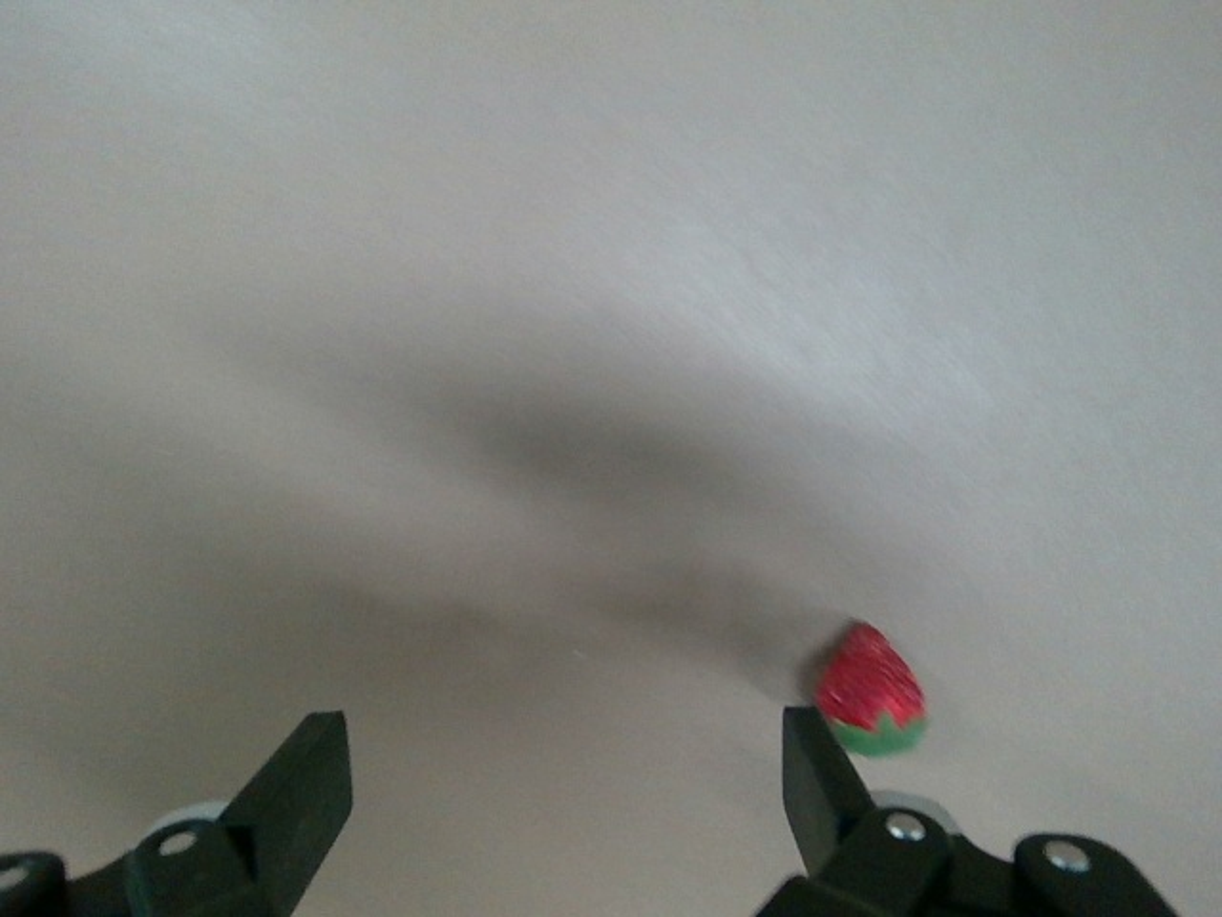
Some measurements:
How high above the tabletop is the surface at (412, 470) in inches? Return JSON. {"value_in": 0.0}
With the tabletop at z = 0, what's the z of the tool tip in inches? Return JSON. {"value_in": 3.2}
